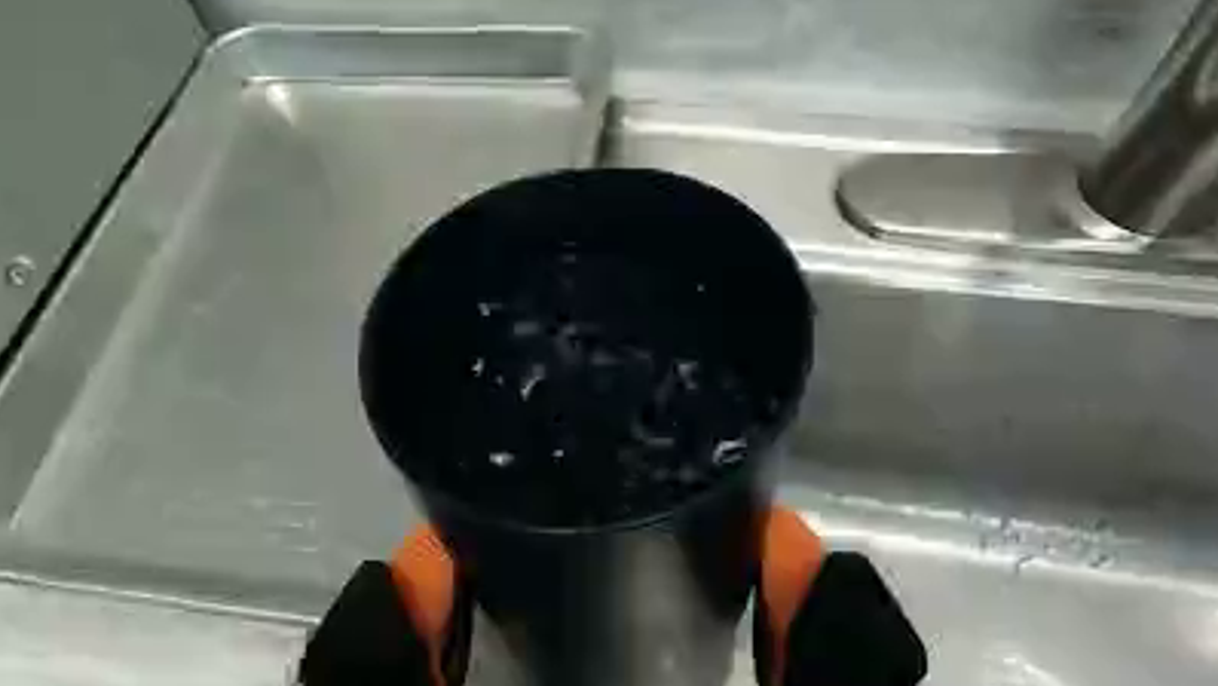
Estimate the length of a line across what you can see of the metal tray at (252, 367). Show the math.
Actual size ~ 32.2 cm
Edge pixels: (122, 586), (456, 29)
Size in the image = sqrt((456 - 122)**2 + (586 - 29)**2) = 649 px
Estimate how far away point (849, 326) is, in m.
0.370
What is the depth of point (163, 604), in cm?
27.9
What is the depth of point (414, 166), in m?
0.395
